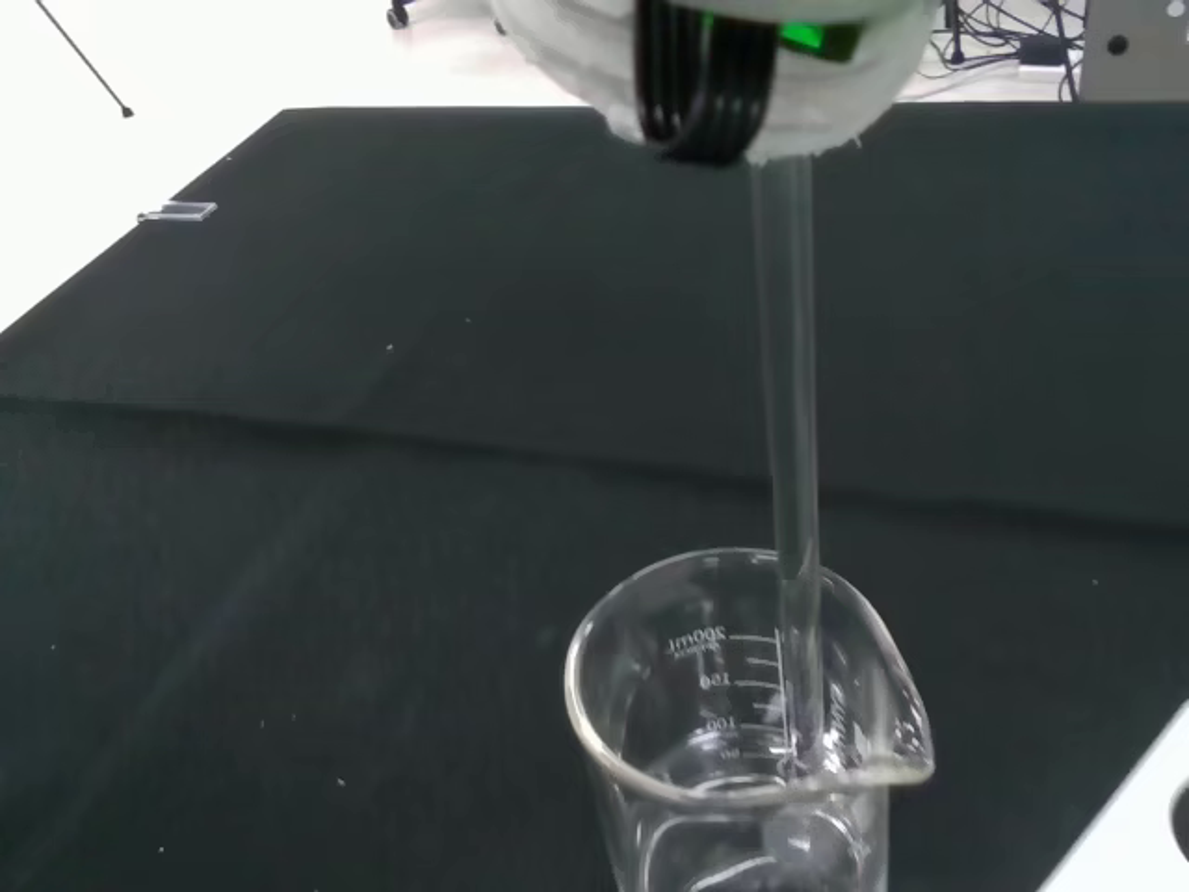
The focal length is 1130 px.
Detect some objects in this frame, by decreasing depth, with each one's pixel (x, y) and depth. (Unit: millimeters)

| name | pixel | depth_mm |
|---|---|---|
| clear plastic piece | [173, 212] | 684 |
| clear glass beaker | [677, 686] | 269 |

